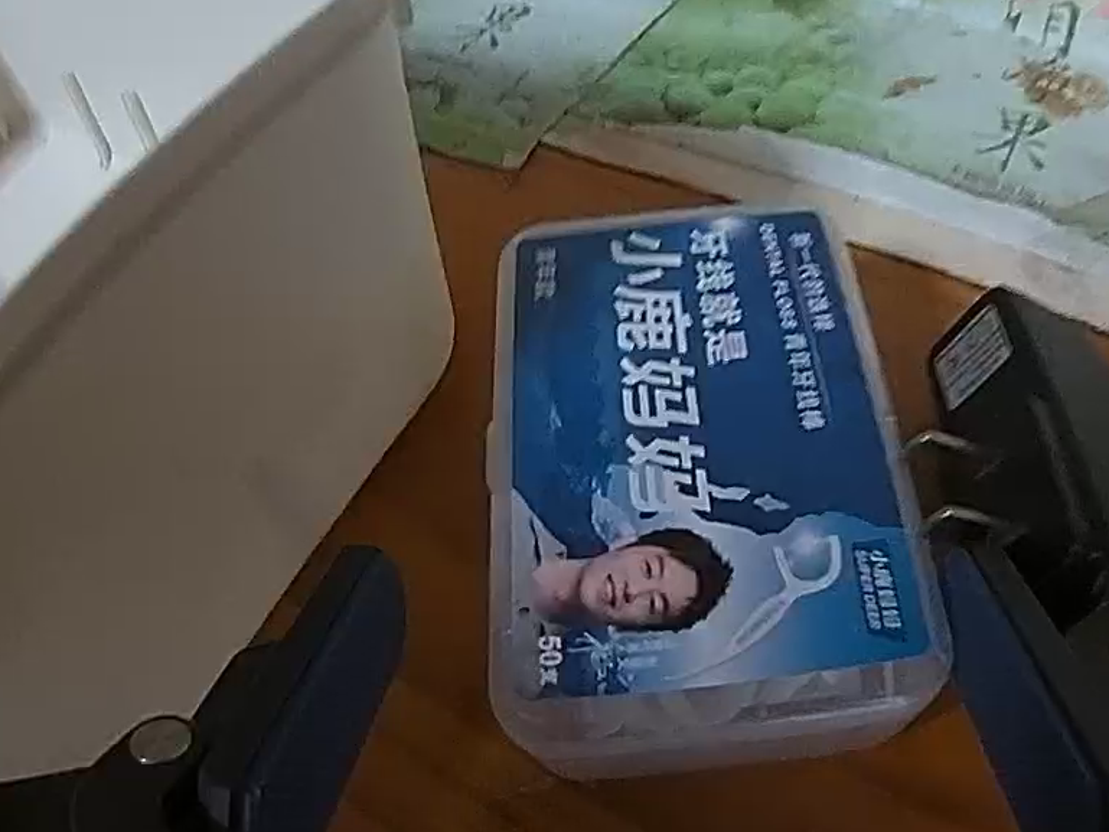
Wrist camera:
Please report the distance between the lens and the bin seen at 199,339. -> 10.2 cm.
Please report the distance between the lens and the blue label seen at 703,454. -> 12.0 cm.
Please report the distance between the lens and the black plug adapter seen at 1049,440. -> 11.8 cm.
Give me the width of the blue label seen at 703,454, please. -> 5.1 cm.
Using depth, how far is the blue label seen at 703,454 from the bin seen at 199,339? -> 6.8 cm.
